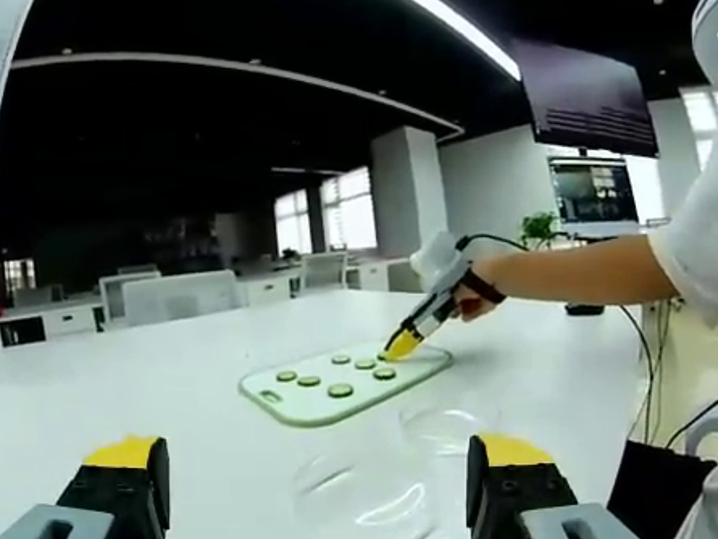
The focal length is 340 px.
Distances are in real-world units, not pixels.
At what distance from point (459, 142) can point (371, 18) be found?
10.404ft

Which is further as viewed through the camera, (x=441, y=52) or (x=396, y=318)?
(x=441, y=52)

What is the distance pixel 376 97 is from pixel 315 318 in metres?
3.37

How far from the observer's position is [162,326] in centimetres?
92.9

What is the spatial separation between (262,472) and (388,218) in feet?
15.88

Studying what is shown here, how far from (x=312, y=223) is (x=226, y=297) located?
4.37 m

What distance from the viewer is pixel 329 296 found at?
1.32 meters

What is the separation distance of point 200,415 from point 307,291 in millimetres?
2512

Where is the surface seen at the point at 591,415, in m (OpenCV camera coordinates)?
(0.239, 0.142, 0.262)

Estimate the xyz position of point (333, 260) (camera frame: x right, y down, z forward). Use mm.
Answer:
(-225, -78, 2981)

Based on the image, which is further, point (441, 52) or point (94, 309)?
point (441, 52)

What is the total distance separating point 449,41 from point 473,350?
3483 mm

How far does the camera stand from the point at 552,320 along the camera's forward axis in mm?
634

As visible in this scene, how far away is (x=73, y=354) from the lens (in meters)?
0.59

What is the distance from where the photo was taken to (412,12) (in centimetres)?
239.6

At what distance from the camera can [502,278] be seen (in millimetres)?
449

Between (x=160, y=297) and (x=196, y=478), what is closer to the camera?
(x=196, y=478)

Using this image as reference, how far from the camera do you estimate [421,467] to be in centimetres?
24.5

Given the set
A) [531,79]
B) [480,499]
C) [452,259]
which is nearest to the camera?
[480,499]

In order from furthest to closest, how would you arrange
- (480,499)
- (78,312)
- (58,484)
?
(78,312), (58,484), (480,499)

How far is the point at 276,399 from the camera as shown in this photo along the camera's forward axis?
389mm

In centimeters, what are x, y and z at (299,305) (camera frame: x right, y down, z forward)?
(-20.7, 12.7, 117.3)

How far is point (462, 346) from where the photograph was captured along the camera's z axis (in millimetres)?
561
